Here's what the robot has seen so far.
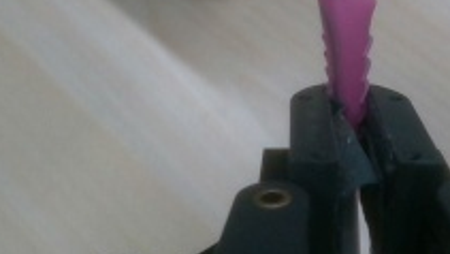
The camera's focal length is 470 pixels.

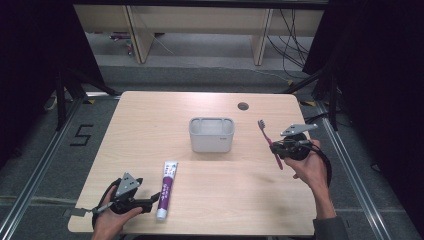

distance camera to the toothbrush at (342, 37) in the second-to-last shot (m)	0.091
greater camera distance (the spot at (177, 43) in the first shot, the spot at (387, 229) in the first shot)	spot at (177, 43) in the first shot
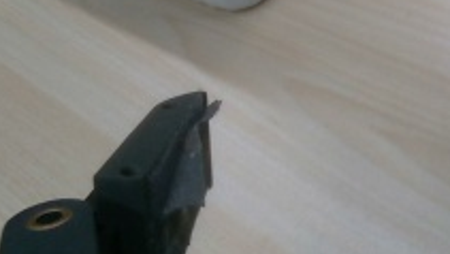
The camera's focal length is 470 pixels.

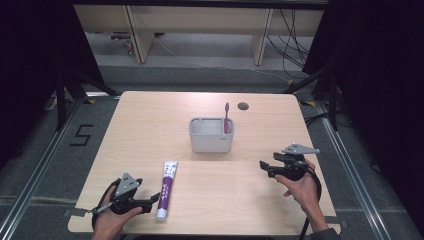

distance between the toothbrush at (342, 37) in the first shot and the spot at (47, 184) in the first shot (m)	0.185
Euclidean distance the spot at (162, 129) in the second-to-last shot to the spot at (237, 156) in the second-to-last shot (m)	0.117
